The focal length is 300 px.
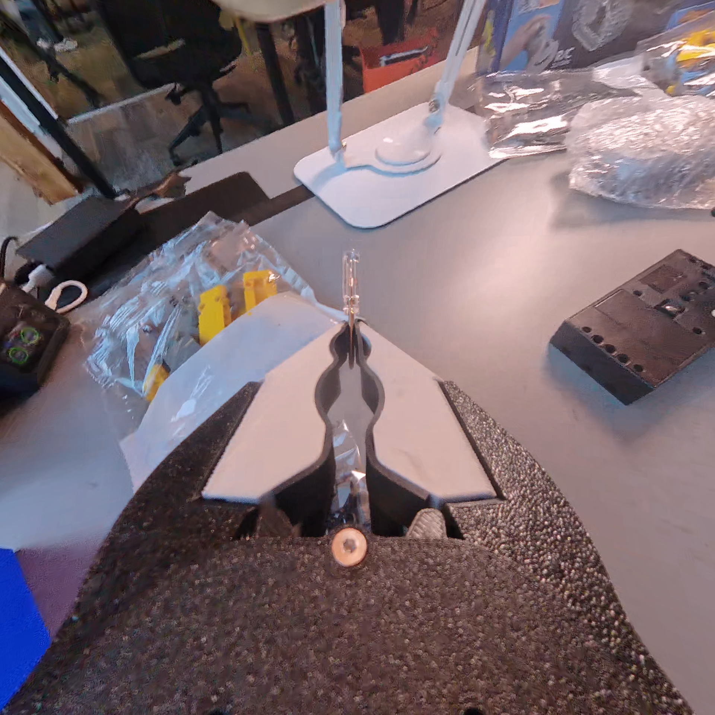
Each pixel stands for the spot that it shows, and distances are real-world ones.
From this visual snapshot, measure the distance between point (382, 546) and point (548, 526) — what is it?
1.34 inches

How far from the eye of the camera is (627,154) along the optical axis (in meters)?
0.241

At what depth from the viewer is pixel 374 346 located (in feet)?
0.379

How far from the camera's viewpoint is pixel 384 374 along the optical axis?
0.330ft

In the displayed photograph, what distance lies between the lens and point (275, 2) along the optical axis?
0.578ft

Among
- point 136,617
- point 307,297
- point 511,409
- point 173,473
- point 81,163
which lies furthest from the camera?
point 81,163

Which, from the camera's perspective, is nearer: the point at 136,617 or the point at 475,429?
the point at 136,617

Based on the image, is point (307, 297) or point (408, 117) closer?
point (307, 297)

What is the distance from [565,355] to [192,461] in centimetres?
22.0

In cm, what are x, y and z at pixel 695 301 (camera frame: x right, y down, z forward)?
(20.4, -3.4, 18.1)

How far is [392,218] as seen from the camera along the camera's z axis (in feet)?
0.953

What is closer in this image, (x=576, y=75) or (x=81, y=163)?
(x=576, y=75)

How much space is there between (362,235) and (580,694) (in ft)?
0.975

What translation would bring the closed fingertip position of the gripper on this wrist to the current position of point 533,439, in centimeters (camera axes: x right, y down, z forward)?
(10.3, 6.3, 2.4)

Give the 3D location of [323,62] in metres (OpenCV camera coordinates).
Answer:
(-0.179, -1.547, 1.574)

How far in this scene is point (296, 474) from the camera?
6.8cm

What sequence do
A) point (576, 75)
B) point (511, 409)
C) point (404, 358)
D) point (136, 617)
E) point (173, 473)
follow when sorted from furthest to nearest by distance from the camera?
point (576, 75), point (511, 409), point (404, 358), point (173, 473), point (136, 617)

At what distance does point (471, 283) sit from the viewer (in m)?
0.241

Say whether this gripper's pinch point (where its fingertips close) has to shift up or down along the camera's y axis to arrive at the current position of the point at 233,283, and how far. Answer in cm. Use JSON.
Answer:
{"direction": "up", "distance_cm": 4.4}

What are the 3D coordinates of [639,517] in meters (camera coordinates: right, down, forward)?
(0.142, 0.081, 0.151)

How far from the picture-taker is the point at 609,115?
10.47 inches

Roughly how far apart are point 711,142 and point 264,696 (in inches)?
15.99

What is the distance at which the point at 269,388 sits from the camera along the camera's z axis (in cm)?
9.4

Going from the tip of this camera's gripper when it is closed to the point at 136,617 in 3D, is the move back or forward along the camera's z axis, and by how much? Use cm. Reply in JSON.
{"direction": "back", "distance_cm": 10.9}

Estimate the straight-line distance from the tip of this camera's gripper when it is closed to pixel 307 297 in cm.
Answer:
8.7

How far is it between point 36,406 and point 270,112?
258.9cm

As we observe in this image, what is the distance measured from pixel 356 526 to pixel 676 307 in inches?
9.00
